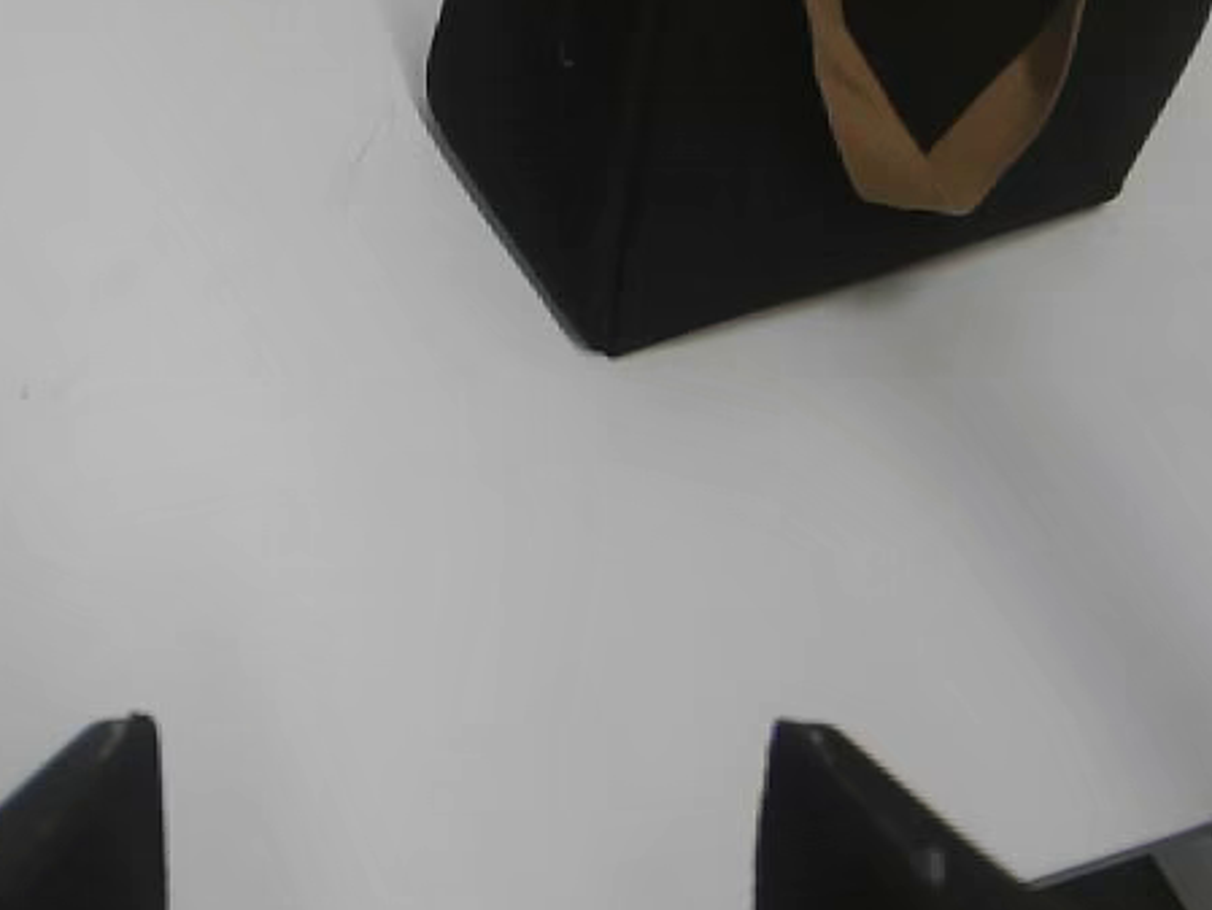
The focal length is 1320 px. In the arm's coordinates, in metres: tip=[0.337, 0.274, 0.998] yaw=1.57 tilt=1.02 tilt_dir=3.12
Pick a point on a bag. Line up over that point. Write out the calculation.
Bag: at (738, 87)
Going straight down, the gripper lands: below the image
Offset right in the image ≈ 0.093 m
Offset up in the image ≈ 0.292 m
Image right, in the arm's axes = (cos(yaw), sin(yaw)) = (cos(1.57), sin(1.57)) = (0.001, 1.000)
Image up, in the arm's axes = (-sin(yaw), cos(yaw)) = (-1.000, 0.001)
Move = offset right × image right + offset up × image up = 0.093 × (0.001, 1.000) + 0.292 × (-1.000, 0.001) = (-0.292, 0.093) m
Goal = tip + move = (0.337, 0.274) + (-0.292, 0.093) = (0.045, 0.367) m
Distance to move = √((-0.292)² + 0.093²) = 0.306 m
Lined up already (within 0.02 m)? 0.306 ≥ 0.02, so no
